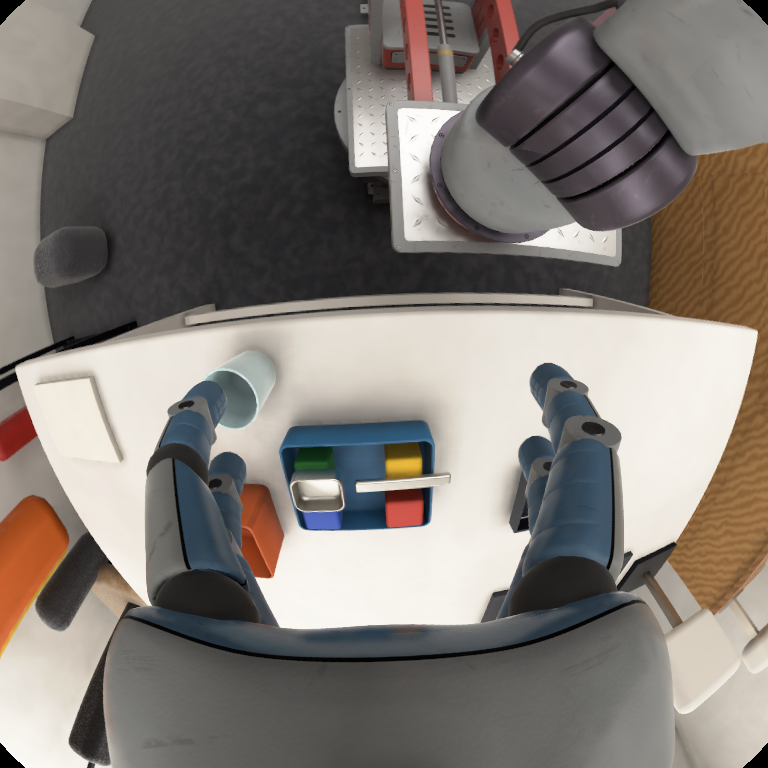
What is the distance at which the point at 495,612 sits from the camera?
483 mm

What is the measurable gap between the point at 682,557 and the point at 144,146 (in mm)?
2716

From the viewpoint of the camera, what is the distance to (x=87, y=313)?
0.957 m

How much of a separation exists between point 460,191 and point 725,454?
1269 millimetres

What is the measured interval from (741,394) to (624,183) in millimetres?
650

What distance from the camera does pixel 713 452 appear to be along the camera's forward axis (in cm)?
39.3

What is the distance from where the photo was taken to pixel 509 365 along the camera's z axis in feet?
1.014

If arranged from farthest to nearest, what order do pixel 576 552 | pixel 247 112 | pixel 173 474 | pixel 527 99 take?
1. pixel 247 112
2. pixel 527 99
3. pixel 173 474
4. pixel 576 552

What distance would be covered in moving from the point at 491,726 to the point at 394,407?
0.307m

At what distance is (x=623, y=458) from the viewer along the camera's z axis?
0.369 metres

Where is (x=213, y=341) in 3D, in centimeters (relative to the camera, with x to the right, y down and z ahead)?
(-17.4, -4.3, 28.9)

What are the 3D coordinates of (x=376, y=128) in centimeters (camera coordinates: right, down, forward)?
(-1.8, -61.1, 58.6)

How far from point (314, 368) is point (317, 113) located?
101.0cm

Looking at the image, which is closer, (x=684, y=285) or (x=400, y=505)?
(x=400, y=505)

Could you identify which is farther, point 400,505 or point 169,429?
point 400,505

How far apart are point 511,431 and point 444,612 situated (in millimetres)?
411

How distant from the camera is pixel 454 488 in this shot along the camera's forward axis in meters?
0.365

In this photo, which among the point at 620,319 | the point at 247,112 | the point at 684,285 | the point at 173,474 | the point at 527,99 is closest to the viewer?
the point at 173,474

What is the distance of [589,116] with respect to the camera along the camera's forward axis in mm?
100

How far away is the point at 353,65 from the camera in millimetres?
508

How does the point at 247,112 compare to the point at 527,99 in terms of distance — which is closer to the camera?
the point at 527,99

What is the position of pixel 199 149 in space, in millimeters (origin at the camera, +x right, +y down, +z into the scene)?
(-659, -837, 776)

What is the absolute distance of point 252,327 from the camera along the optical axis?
0.940 feet
